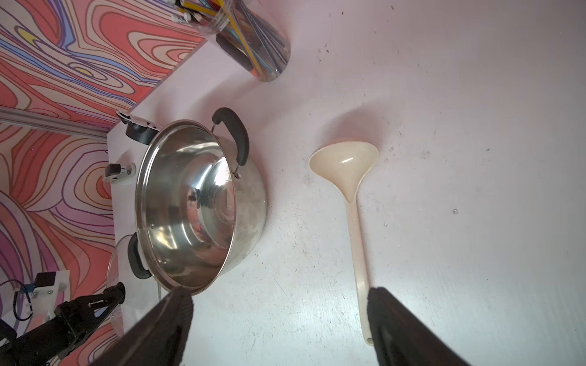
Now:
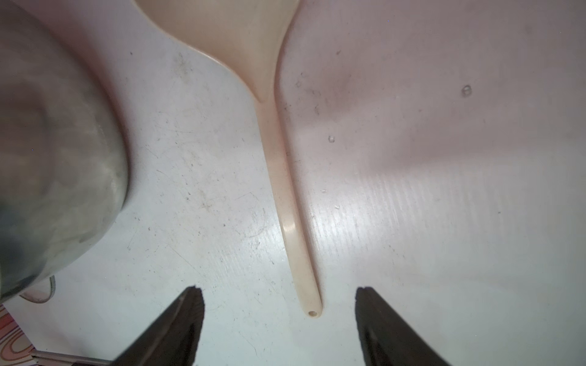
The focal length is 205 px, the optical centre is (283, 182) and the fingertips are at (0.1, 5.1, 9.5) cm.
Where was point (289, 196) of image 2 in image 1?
[361, 252]
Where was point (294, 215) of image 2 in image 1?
[363, 264]
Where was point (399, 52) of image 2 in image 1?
[420, 189]
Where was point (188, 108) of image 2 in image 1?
[306, 198]
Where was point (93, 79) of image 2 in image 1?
[261, 179]
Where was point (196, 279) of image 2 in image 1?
[285, 304]
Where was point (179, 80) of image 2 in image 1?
[305, 185]
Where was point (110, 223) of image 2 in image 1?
[244, 257]
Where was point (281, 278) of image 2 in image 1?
[349, 310]
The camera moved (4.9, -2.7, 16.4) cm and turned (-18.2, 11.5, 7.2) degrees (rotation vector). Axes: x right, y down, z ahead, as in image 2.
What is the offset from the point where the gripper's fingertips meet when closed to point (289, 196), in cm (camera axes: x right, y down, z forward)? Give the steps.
Same point in image 1: (361, 252)
Lens distortion: small
Without the rotation = (361, 252) rotated by (18.2, -11.5, -7.2) degrees = (317, 176)
Shift in x = 317 - 289 = 28 px
Pixels from centre = 317 - 283 = 34 px
Depth = (focal length · move right - pixels from centre · move ahead) / shift = (205 · 4.9 - 34 · 16.4) / 28 = (1004.5 - 557.6) / 28 = 446.9 / 28 = 16.0 cm
Right of the camera = (x - centre x) · depth / focal length = (289 - 283) · 16.0 / 205 = 0.5 cm
Down from the camera = (y - centre y) · depth / focal length = (196 - 182) · 16.0 / 205 = 1.1 cm
From the fingertips = (right, down, depth) - fingertips = (0.5, 1.1, 16.0) - (0.1, 5.1, 9.5) = (0.4, -4.0, 6.5) cm
Between the fingers? no
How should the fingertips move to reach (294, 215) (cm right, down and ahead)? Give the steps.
Same point in image 1: (363, 264)
Lens distortion: small, but non-square pixels can throw off triangulation
Depth ≈ 17.1 cm
Right of the camera ≈ 1.0 cm
Down from the camera ≈ 2.5 cm
From the fingertips = (right, down, depth) - fingertips = (1.0, 2.5, 17.1) - (0.1, 5.1, 9.5) = (0.9, -2.6, 7.6) cm
Between the fingers? no
